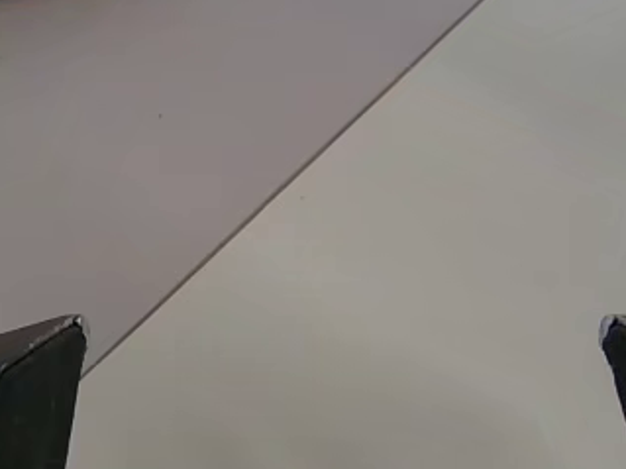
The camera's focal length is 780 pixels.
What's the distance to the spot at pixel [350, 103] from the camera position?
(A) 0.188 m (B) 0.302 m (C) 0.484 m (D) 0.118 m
(B)
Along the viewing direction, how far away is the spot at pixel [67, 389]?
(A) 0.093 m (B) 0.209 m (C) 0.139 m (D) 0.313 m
(A)
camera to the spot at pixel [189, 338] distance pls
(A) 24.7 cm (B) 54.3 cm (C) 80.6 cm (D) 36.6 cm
(A)
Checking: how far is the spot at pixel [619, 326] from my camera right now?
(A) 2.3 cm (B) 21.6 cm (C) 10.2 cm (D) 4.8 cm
(C)
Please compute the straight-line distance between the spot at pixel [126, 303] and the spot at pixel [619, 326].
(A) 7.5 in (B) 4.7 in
(A)
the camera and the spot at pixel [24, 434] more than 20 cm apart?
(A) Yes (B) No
(B)
